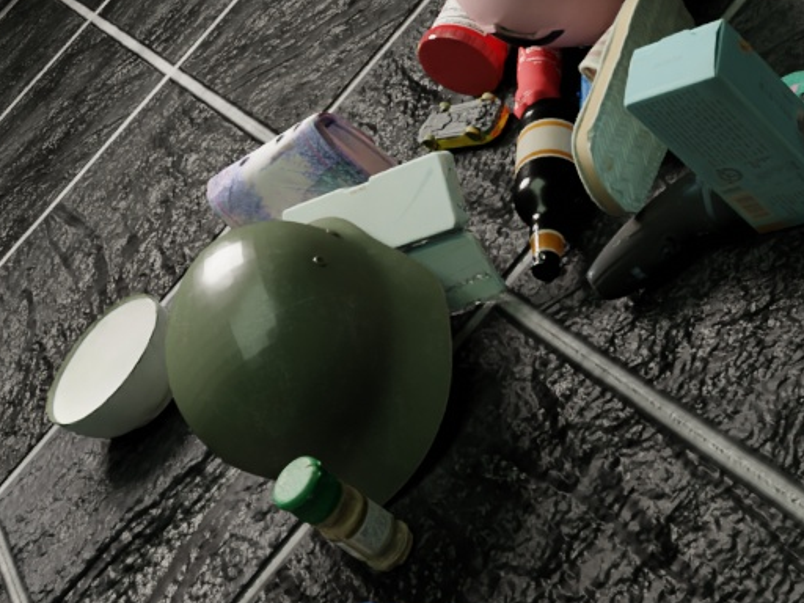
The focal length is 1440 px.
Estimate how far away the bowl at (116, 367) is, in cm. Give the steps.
Edge pixels: (121, 301), (121, 437)
Real size ≈ 13.5 cm
Size in the image = 437 - 301 = 136 px
Distance from the camera = focal length · real size / size in the image = 1440 · 13.5 / 136 = 142.9 cm
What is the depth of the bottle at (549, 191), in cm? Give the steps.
Edge pixels: (526, 114), (561, 273)
Real size ≈ 13.4 cm
Size in the image = √((561 - 526)² + (273 - 114)²) = 163 px
Distance from the camera = focal length · real size / size in the image = 1440 · 13.4 / 163 = 118.4 cm
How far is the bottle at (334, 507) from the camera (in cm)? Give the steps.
Edge pixels: (281, 472), (406, 557)
Real size ≈ 10.9 cm
Size in the image = √((406 - 281)² + (557 - 472)²) = 151 px
Distance from the camera = focal length · real size / size in the image = 1440 · 10.9 / 151 = 103.9 cm
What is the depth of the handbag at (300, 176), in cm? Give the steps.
Edge pixels: (215, 213), (368, 134)
Real size ≈ 16.6 cm
Size in the image = √((368 - 215)² + (213 - 134)²) = 172 px
Distance from the camera = focal length · real size / size in the image = 1440 · 16.6 / 172 = 139.0 cm
